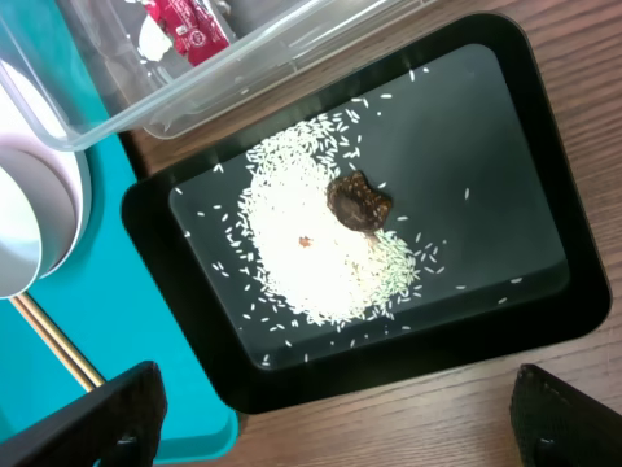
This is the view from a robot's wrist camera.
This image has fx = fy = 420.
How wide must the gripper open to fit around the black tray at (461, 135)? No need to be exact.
19 centimetres
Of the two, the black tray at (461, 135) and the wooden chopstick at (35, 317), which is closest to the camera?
the black tray
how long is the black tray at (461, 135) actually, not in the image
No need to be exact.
27 centimetres
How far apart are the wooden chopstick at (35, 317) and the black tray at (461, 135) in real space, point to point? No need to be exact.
40 centimetres
